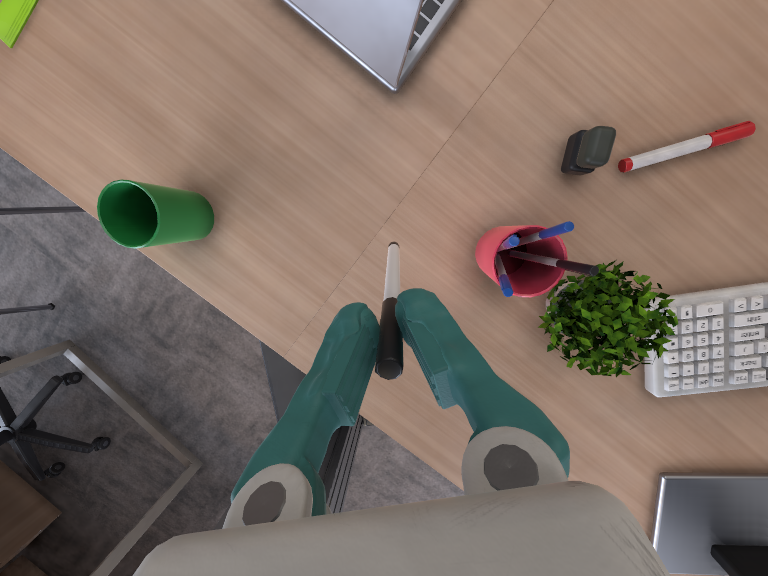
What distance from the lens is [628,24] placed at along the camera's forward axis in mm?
347

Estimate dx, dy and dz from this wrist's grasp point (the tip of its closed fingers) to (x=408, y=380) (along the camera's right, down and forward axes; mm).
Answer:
(35, 126, 340)

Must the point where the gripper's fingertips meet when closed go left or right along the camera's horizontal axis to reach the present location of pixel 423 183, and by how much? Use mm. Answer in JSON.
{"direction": "right", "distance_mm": 49}

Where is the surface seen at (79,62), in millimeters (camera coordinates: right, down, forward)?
(-399, -296, 406)

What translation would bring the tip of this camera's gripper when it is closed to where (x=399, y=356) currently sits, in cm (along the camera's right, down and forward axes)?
(0.3, 1.0, -2.4)

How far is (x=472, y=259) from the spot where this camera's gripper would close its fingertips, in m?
0.32

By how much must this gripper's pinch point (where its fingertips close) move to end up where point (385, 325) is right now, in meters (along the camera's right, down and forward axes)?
(-0.002, 0.002, -0.008)

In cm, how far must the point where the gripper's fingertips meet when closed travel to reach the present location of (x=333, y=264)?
32.4

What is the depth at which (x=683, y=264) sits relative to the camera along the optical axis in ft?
1.30

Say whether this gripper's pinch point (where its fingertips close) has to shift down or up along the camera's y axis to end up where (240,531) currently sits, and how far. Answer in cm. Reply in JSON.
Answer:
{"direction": "down", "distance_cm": 2.5}

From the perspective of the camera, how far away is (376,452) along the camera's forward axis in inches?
53.90

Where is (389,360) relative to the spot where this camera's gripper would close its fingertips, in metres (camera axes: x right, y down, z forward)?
(0.000, 0.010, -0.027)

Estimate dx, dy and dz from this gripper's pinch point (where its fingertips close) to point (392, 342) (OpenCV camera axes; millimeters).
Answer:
(1, 6, -19)

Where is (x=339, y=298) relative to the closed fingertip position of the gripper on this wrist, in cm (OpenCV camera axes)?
(-6.6, 0.3, 32.2)

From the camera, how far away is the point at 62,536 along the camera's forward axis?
1.65 metres

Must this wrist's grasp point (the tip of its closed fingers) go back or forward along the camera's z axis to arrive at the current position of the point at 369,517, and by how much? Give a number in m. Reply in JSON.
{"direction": "back", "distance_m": 0.079}

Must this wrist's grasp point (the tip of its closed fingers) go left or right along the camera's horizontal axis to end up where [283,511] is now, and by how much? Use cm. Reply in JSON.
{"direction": "left", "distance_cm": 2.2}

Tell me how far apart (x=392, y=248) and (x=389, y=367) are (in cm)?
12.4
